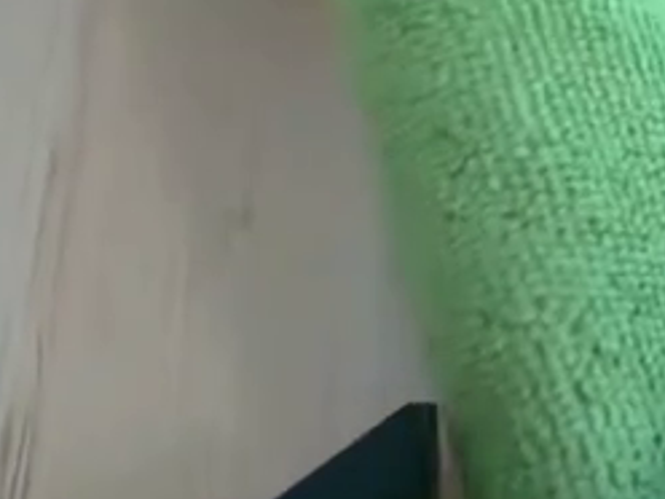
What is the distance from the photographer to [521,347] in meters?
0.099

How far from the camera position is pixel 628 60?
10.9cm

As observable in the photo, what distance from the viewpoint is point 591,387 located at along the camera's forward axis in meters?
0.095

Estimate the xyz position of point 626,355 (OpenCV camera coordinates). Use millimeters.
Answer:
(34, 12, 96)

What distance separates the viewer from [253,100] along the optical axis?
0.446 ft

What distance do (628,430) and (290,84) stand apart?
73mm

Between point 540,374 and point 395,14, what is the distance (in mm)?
52

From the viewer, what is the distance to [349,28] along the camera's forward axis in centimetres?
12.2

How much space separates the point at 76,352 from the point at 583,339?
7.0cm

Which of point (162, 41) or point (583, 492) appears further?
point (162, 41)

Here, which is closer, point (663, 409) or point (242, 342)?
point (663, 409)

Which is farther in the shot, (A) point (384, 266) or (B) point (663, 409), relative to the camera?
(A) point (384, 266)

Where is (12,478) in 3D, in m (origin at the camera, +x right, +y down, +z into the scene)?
(-0.041, 0.030, 0.122)

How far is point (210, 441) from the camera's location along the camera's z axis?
0.388ft

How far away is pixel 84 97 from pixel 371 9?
4.8 centimetres

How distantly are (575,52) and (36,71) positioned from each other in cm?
8.3

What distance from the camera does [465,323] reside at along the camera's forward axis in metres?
0.103

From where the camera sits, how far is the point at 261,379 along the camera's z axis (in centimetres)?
12.0

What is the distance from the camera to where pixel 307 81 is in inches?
5.34

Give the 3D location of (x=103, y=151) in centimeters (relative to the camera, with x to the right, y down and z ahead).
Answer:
(-3.3, -1.4, 13.8)

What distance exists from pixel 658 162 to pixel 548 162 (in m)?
0.014
